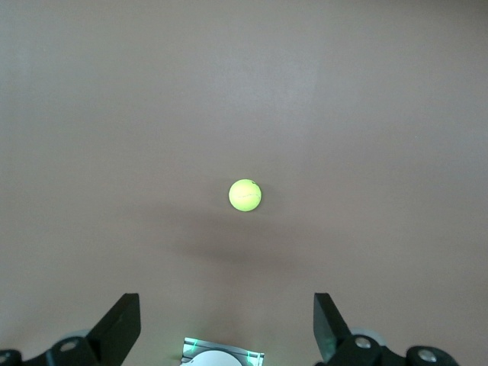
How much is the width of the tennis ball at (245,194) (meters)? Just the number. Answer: 0.065
